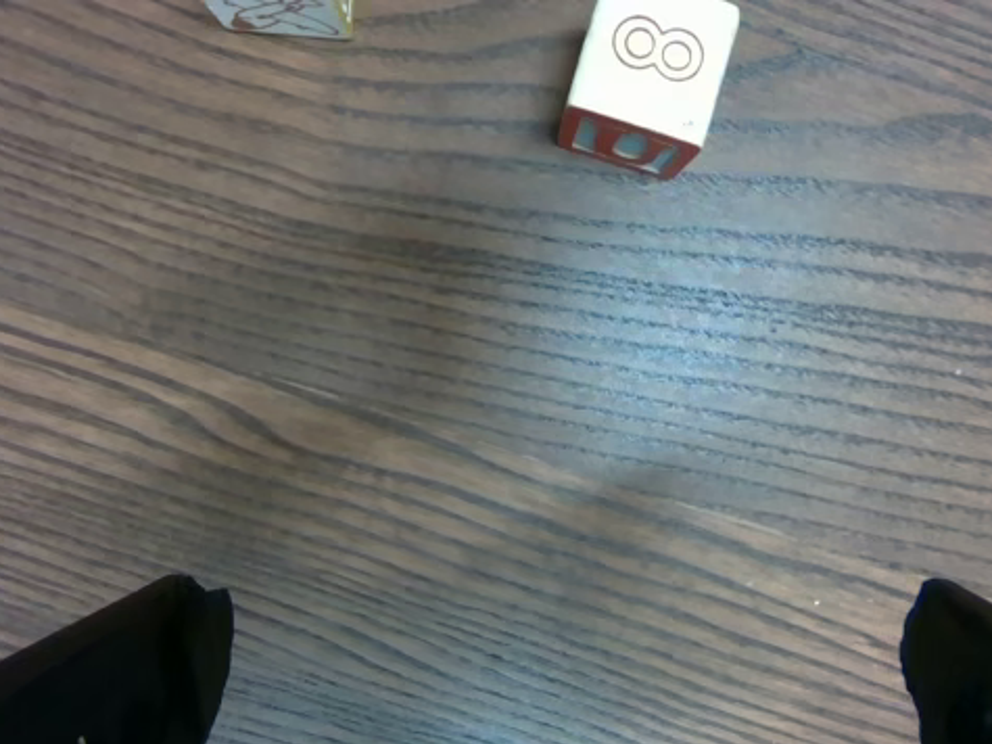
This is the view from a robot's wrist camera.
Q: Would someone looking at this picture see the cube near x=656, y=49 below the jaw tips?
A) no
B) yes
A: A)
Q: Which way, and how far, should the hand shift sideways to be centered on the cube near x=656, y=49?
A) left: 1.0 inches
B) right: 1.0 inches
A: B)
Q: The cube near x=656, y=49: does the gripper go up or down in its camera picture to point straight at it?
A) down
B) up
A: B)
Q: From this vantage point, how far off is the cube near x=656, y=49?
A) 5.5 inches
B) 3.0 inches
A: A)
